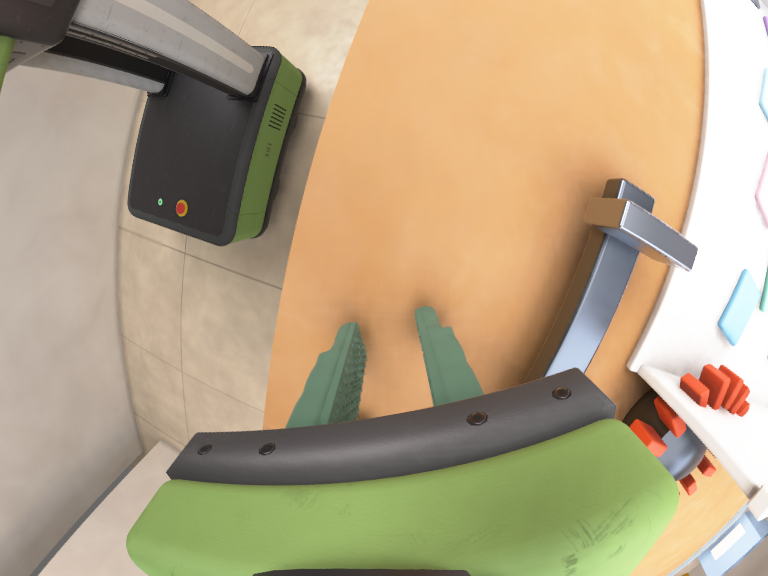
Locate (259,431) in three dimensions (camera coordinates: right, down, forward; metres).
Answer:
(-0.034, 0.039, 0.074)

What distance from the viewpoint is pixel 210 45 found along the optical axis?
411 mm

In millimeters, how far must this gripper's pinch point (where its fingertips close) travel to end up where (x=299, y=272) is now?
66

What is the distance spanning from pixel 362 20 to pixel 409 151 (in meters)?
0.09

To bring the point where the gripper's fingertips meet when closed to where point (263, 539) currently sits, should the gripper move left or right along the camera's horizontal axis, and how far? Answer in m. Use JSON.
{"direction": "left", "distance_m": 0.024}

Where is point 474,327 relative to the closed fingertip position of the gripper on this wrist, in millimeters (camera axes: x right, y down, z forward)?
(51, -3, -1)

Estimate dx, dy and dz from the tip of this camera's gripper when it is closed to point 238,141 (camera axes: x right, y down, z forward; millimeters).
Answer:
(-373, -399, 495)

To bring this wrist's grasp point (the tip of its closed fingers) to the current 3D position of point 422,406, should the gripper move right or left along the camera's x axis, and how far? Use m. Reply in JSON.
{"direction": "right", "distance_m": 0.023}

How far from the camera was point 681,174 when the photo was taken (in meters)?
0.14

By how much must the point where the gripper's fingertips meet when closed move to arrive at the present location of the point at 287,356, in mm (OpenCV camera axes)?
(-70, 20, 21)

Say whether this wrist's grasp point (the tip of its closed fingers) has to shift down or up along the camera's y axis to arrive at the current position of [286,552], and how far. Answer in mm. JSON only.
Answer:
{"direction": "down", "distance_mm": 16}

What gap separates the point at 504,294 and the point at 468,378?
0.09 m

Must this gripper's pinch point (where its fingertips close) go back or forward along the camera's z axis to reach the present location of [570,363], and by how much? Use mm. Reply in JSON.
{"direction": "back", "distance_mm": 34}

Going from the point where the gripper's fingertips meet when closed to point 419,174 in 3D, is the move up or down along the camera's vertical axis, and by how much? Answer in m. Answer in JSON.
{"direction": "up", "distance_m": 0.089}

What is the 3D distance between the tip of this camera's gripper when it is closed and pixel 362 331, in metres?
0.02

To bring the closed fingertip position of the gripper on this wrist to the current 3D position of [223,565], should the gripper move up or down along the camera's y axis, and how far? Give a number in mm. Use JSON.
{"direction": "down", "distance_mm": 20}

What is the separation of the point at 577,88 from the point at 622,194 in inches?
2.83

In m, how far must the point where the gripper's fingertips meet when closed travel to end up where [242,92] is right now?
0.73

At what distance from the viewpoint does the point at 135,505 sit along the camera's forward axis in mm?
993

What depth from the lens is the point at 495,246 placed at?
0.17 meters
